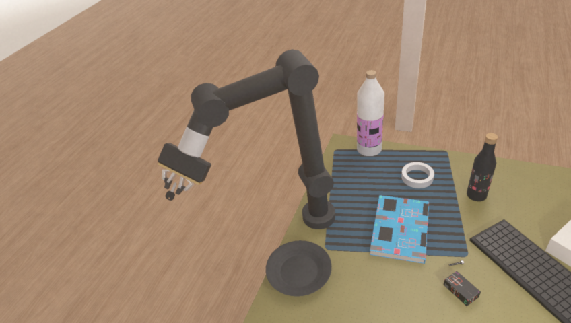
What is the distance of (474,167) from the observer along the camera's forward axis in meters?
1.273

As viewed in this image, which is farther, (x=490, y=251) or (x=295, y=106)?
(x=490, y=251)

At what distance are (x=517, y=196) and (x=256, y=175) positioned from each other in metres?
1.748

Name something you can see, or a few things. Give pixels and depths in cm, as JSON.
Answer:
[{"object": "keyboard", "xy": [528, 267], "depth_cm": 112.6}, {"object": "plate", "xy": [298, 268], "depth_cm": 121.5}, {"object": "book", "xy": [400, 229], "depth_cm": 125.5}]

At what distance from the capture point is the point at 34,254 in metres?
2.526

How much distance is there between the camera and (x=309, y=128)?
1.082 meters

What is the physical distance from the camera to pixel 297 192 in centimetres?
267.6

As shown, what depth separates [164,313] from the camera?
2144mm

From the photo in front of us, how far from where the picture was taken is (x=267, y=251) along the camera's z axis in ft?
7.756

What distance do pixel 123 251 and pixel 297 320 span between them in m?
1.674

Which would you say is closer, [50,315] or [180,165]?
[180,165]

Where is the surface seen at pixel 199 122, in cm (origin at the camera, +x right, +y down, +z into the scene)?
(-20.4, -9.4, 103.2)

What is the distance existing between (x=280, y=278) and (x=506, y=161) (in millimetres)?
857

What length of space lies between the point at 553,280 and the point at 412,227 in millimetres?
364

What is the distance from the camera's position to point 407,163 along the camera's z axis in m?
1.489

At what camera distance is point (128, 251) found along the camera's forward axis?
8.102 ft

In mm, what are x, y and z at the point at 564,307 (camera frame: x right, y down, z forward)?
(666, 349, 1035)

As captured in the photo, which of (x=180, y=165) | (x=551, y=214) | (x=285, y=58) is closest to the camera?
(x=285, y=58)
